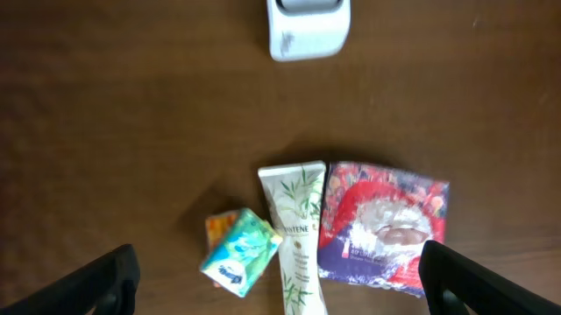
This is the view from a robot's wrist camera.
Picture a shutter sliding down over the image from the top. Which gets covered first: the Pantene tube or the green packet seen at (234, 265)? the Pantene tube
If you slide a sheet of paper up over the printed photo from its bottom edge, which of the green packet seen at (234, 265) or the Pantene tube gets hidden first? the green packet
